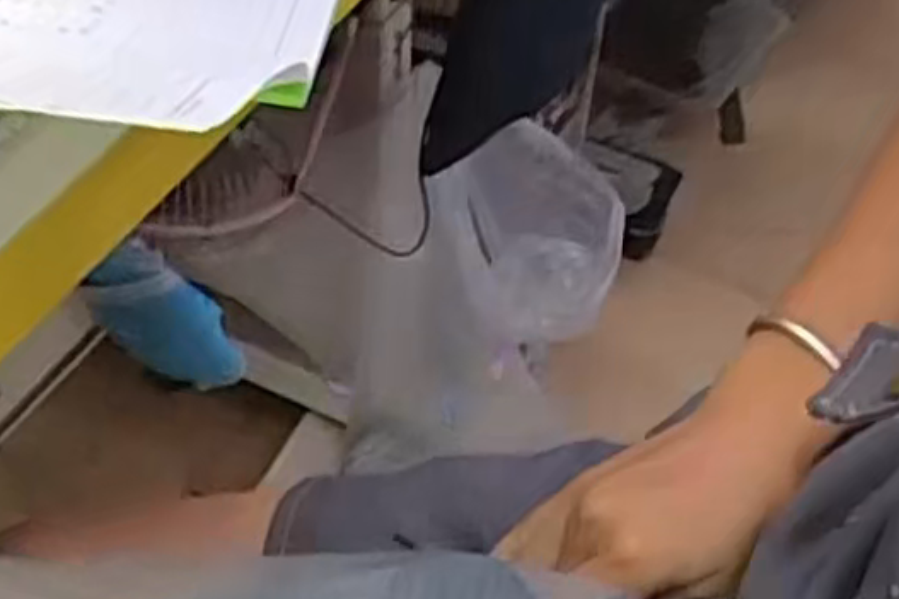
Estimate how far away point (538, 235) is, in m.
0.84
